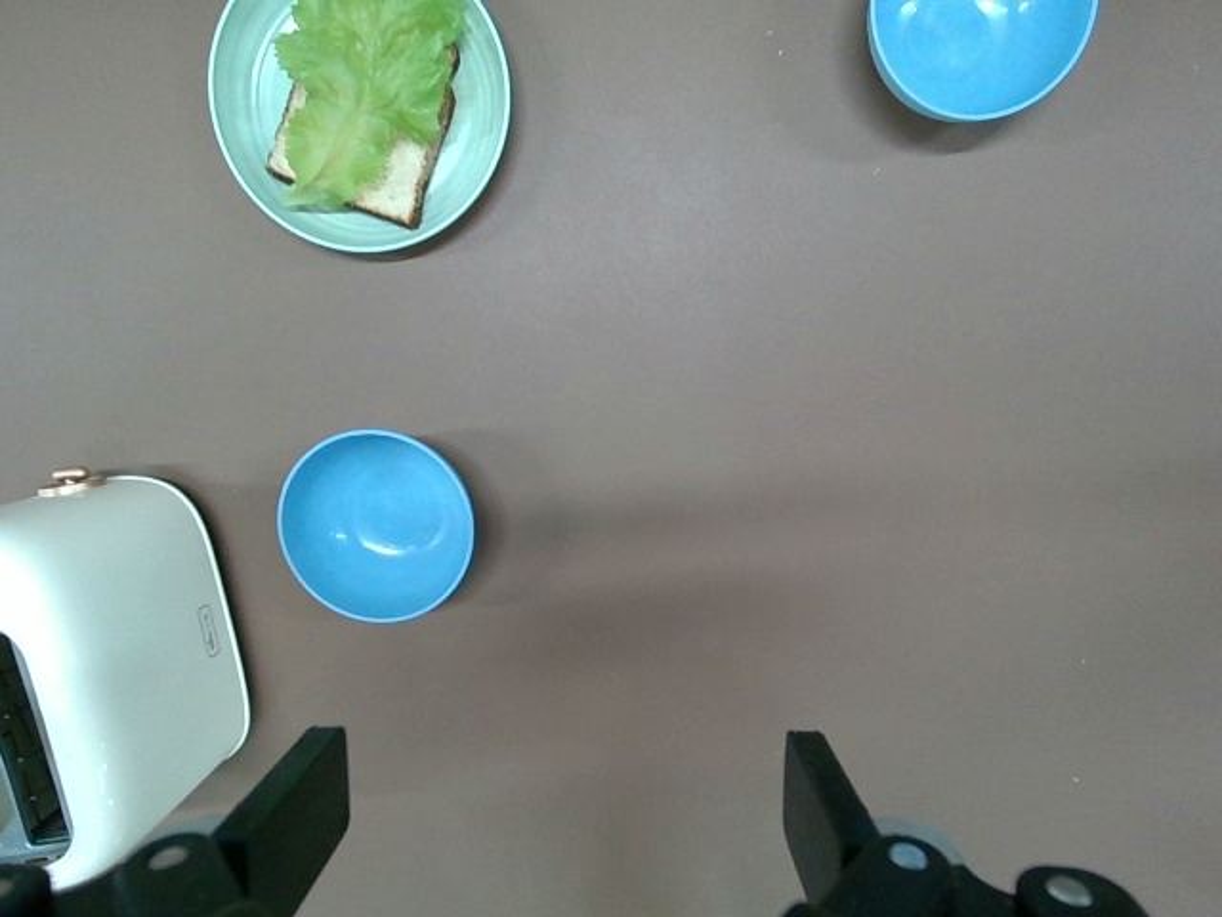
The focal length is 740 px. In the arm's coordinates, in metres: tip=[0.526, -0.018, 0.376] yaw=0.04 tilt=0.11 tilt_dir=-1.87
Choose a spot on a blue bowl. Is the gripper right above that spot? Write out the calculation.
Blue bowl: at (375, 520)
Where the gripper would land: (622, 450)
Offset right in the image ≈ -0.183 m
Offset up in the image ≈ -0.048 m
Image right, in the arm's axes = (cos(yaw), sin(yaw)) = (cos(0.04), sin(0.04)) = (0.999, 0.040)
Image up, in the arm's axes = (-sin(yaw), cos(yaw)) = (-0.040, 0.999)
Move = offset right × image right + offset up × image up = -0.183 × (0.999, 0.040) + (-0.048) × (-0.040, 0.999) = (-0.181, -0.055) m
Goal = tip + move = (0.526, -0.018) + (-0.181, -0.055) = (0.345, -0.073) m
Distance to move = √((-0.181)² + (-0.055)²) = 0.189 m
Lined up (within 0.02 m)? 0.189 ≥ 0.02, so no
